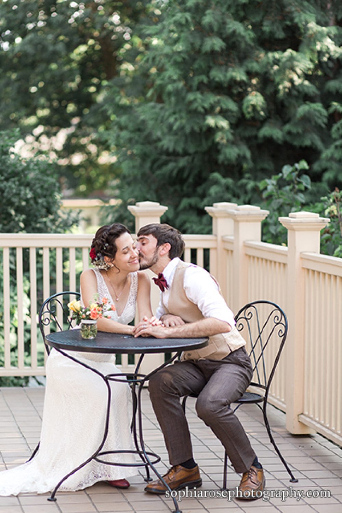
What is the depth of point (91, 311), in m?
5.917
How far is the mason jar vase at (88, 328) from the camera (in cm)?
580.6
